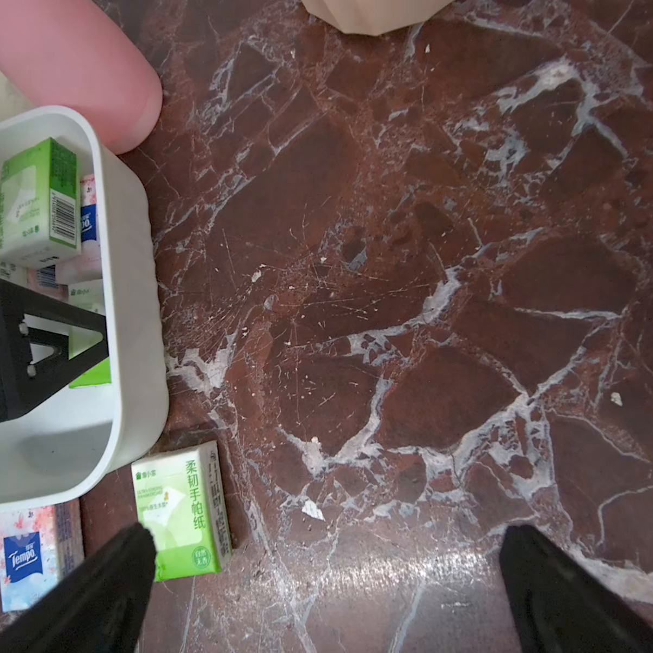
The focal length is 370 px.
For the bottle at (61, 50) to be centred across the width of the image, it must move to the right.
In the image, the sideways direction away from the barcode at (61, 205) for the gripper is right.
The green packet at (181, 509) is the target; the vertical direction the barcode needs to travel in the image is down.
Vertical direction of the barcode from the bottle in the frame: down
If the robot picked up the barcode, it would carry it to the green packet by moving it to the right in the frame.
